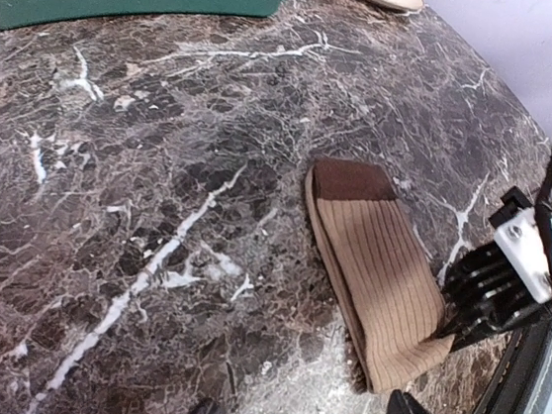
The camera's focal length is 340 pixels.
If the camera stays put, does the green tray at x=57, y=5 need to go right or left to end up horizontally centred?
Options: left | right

right

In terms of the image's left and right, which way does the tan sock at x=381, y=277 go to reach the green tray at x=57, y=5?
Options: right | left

left

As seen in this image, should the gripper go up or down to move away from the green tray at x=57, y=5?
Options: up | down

down

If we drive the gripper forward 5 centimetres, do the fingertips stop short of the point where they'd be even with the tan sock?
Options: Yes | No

Yes

